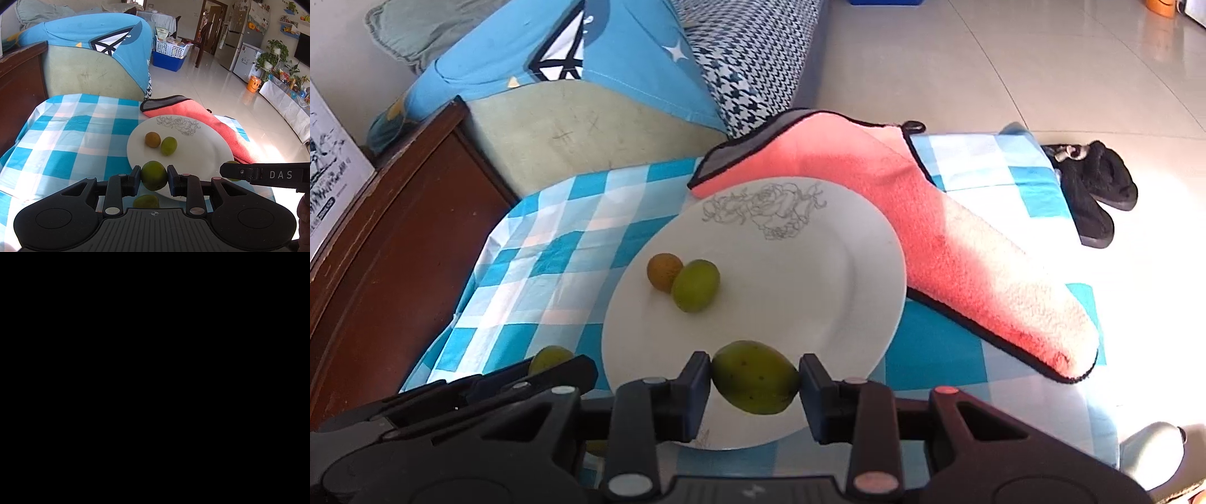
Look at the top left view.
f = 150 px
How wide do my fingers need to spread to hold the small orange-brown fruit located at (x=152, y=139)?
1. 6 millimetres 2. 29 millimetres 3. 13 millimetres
2

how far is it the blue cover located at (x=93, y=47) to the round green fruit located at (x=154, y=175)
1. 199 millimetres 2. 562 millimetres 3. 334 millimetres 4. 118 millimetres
3

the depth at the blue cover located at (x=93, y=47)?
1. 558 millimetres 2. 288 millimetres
2

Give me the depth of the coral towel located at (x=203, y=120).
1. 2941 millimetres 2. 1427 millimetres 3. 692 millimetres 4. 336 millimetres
4

